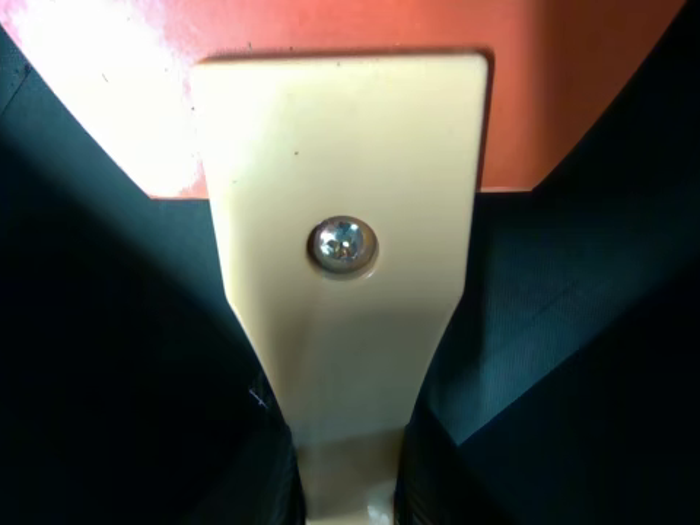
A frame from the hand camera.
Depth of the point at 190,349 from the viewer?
152 mm

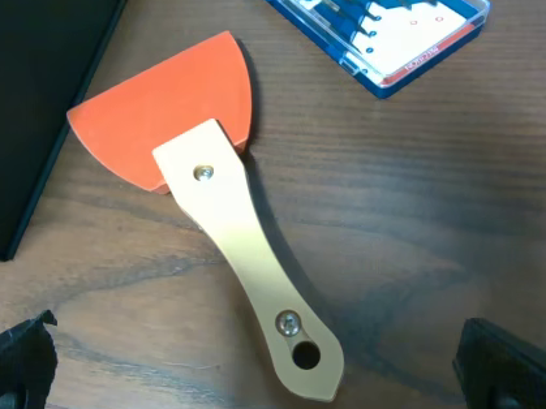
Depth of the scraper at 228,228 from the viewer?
176 mm

